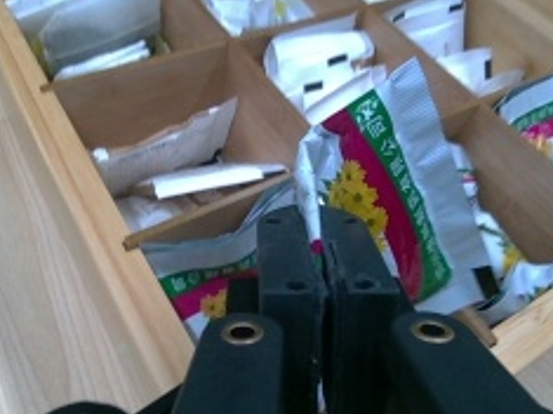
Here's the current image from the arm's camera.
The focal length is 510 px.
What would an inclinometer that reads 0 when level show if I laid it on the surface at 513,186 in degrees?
85
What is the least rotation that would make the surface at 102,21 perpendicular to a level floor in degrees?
8
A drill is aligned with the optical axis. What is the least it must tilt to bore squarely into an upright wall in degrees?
52
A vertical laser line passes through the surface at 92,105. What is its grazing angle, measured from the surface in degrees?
8
